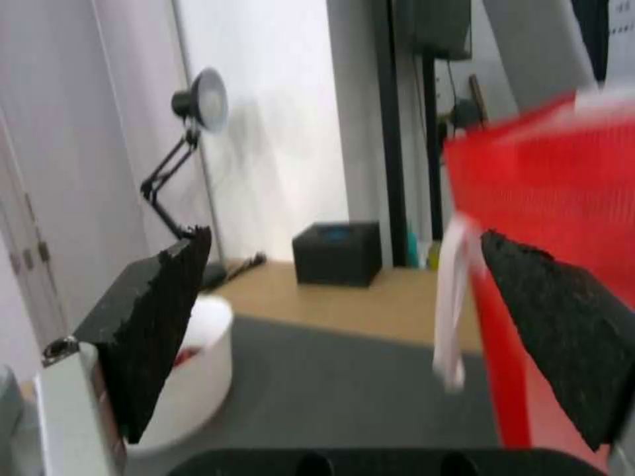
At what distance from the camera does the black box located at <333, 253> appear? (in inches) 31.5 inches
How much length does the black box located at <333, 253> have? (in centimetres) 22.7 centimetres
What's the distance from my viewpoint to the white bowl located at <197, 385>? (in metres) 0.467 metres
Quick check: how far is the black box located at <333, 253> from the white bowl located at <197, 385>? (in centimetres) 41.6 centimetres
